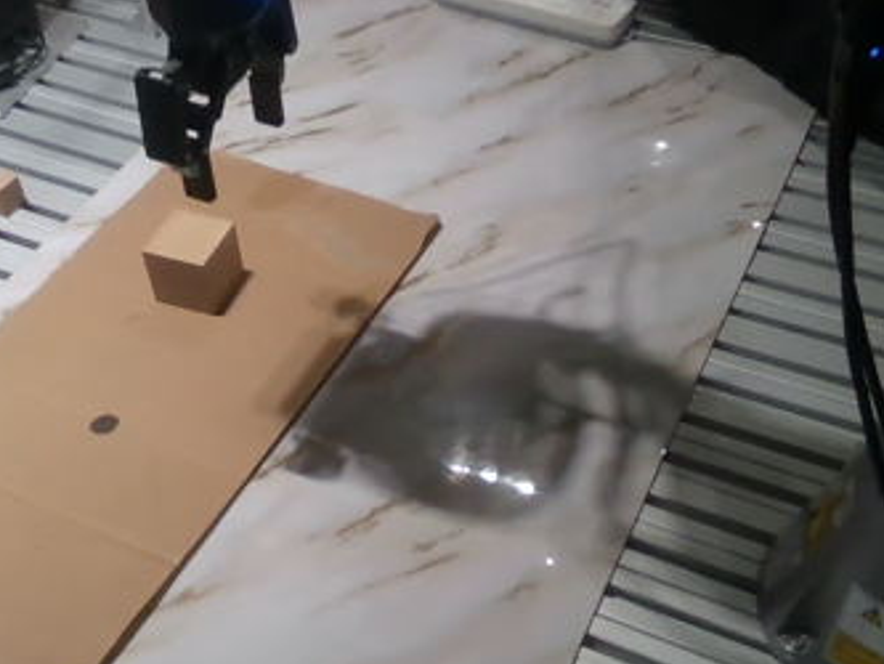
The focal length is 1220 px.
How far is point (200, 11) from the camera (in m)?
0.716
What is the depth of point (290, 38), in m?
0.829
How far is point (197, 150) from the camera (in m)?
0.768
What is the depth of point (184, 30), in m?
0.726
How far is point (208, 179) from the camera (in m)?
0.793
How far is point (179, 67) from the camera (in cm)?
73.6
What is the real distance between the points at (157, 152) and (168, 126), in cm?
2.5
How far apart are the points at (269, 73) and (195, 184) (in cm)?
10.3
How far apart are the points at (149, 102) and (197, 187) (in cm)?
7.2
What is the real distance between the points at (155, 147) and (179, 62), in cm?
5.5
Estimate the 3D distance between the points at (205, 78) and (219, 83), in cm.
0.9
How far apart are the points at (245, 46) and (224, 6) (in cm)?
5.8
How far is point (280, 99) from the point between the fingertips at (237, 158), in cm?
5.1
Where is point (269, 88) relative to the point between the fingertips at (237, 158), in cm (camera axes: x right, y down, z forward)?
2.2, -4.8, 0.2
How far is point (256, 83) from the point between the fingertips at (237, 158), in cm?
5.4
